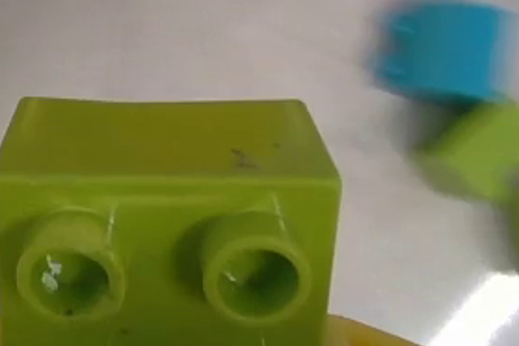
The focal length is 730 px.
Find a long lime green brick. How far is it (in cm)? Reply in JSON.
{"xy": [162, 231], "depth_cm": 6.5}
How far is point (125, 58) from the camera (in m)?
0.268
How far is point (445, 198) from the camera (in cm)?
26.4
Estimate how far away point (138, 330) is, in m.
0.068
